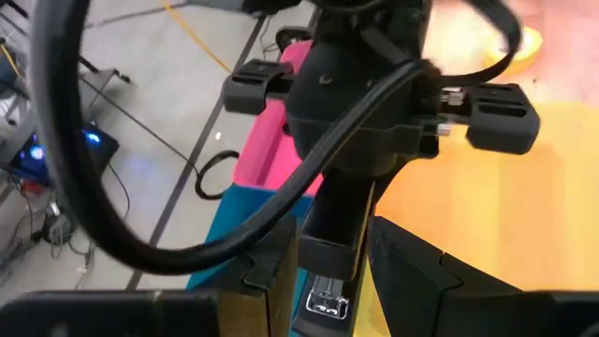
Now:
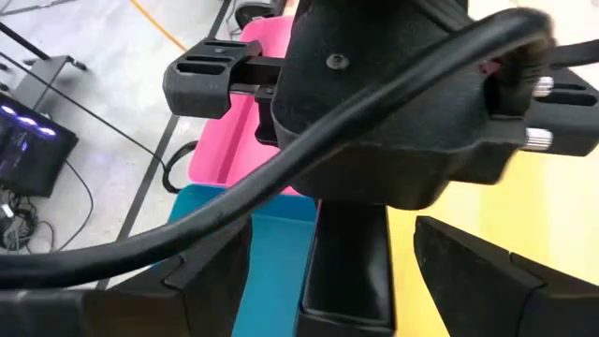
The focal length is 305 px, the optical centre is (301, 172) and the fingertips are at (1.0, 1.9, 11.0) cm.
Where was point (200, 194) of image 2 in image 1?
[245, 194]
